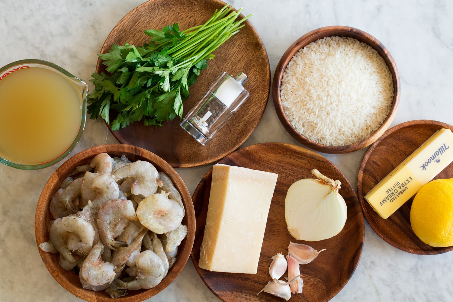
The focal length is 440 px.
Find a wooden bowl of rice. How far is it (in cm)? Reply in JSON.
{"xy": [336, 89], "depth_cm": 46.7}
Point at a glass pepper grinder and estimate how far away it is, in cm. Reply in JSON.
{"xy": [215, 107], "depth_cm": 47.5}
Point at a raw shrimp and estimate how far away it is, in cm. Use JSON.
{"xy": [114, 221], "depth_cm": 40.2}
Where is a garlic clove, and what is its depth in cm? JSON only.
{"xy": [302, 252], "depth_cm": 48.7}
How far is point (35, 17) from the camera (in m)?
0.49
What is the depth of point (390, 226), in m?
0.50
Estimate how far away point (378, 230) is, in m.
0.49
